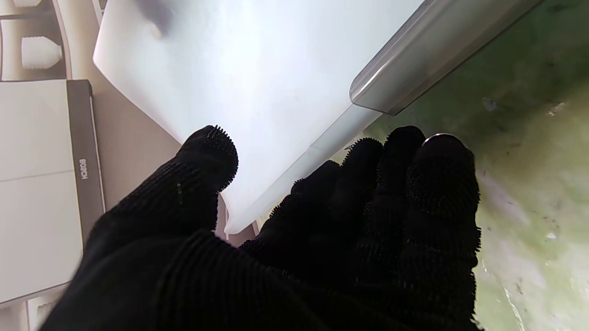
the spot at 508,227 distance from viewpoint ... 10.0 cm
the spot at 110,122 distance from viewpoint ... 62.8 cm
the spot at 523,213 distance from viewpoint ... 9.5 cm
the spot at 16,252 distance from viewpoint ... 48.6 cm
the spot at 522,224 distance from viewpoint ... 9.6 cm
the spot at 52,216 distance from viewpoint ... 52.2 cm
